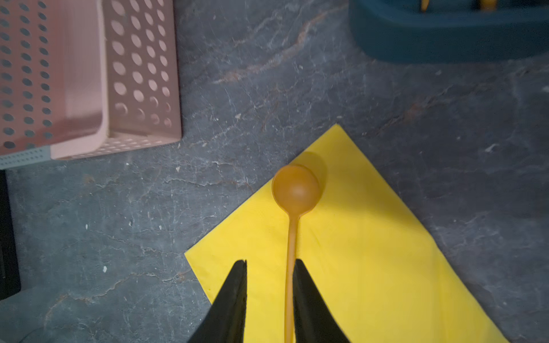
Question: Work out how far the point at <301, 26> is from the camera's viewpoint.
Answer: around 17.8 cm

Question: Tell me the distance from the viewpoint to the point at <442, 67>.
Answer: around 14.8 cm

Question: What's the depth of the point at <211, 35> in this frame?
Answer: around 20.5 cm

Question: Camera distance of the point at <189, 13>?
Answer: around 21.3 cm

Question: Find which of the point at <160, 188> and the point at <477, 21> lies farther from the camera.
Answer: the point at <160, 188>

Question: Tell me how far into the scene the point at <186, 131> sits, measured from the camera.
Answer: around 21.3 cm

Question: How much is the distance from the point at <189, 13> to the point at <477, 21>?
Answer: around 24.2 cm

